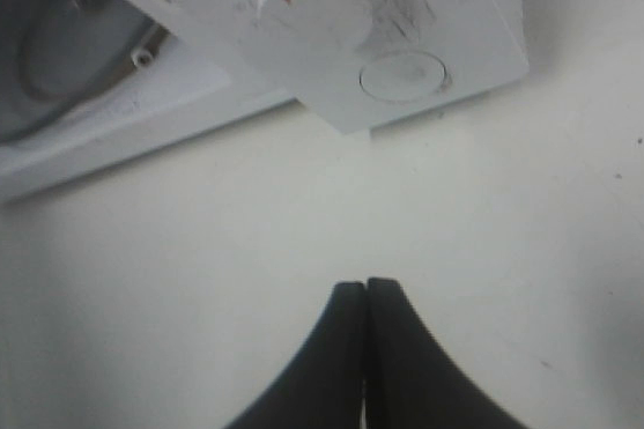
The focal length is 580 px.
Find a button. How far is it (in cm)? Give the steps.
Pixel: (399, 75)
Edge pixels: (361, 86), (444, 69)
Apparent size = √((444 − 361)² + (86 − 69)²) = 85 px
True size ≈ 3.5 cm
Depth = focal length × true size ÷ apparent size = 580 × 3.5 ÷ 85 = 23.9 cm
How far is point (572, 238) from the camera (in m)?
0.224
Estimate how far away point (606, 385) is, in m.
0.199
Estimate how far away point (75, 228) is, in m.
0.390
